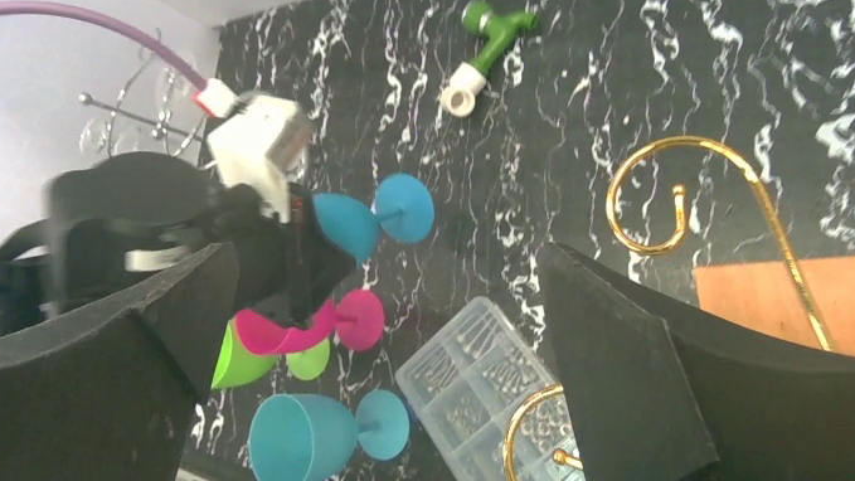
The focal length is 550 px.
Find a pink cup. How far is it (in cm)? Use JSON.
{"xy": [268, 339], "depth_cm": 55.9}
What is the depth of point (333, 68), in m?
0.82
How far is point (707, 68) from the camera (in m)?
0.53
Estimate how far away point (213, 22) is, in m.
1.01
